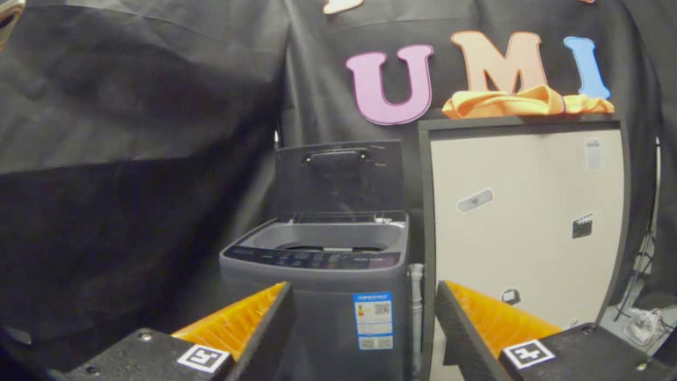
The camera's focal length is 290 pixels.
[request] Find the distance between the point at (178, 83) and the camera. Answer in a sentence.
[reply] The distance between the lens and the point at (178, 83) is 530 millimeters.
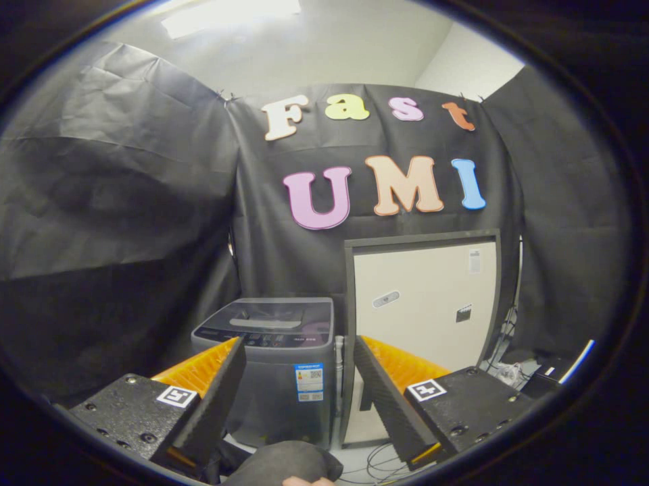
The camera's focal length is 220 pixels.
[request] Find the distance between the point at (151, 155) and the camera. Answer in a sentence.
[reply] The distance between the lens and the point at (151, 155) is 429 millimeters.
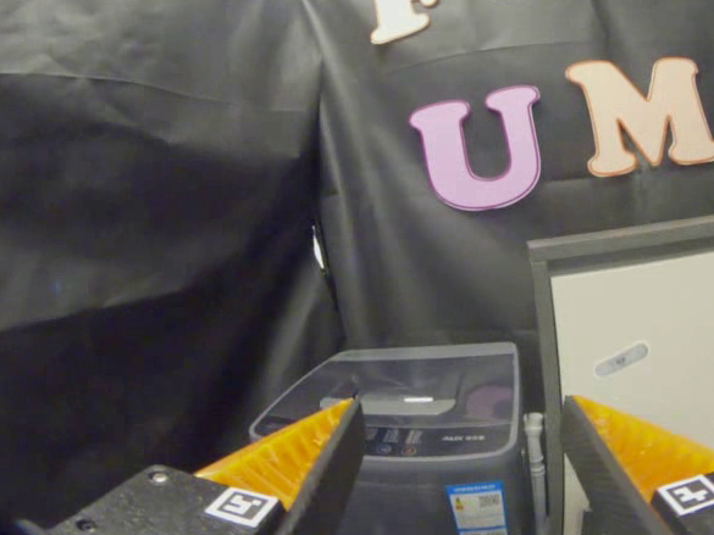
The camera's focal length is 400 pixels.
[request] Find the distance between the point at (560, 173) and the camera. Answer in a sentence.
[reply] The distance between the lens and the point at (560, 173) is 349 millimeters.
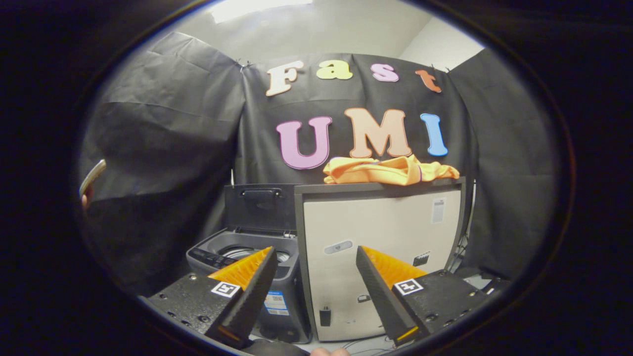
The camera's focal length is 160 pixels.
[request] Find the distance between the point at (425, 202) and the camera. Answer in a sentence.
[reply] The distance between the lens and the point at (425, 202) is 265 millimeters.
